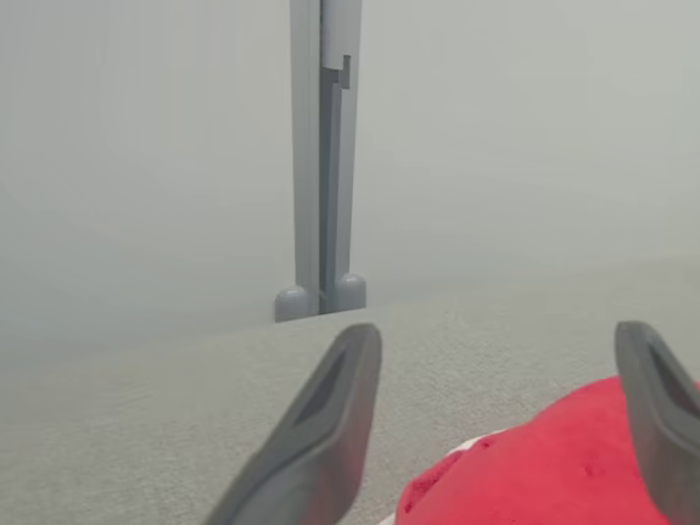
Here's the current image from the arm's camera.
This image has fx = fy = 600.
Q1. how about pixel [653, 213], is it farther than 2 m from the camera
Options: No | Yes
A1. No

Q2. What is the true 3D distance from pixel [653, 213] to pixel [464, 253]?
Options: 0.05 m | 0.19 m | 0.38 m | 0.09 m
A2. 0.38 m

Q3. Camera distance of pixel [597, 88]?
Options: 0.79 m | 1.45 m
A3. 0.79 m

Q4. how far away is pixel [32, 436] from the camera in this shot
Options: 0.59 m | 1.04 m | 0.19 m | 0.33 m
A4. 0.33 m

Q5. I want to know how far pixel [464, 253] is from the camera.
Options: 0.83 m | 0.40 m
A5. 0.83 m

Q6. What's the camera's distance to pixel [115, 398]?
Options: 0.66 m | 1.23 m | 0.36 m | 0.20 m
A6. 0.36 m

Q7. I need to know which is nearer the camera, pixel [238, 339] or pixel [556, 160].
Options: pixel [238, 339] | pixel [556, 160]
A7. pixel [238, 339]

